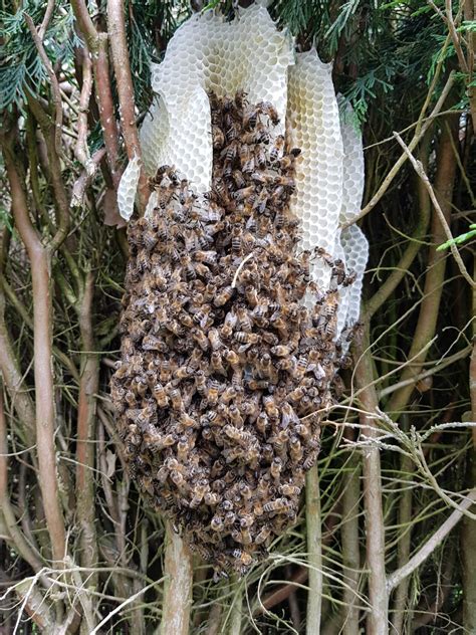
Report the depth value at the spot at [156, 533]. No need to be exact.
Estimated at 736 mm.
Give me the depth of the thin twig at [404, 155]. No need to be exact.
Estimated at 586 mm.
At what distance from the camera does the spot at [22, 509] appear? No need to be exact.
The depth is 752 mm.
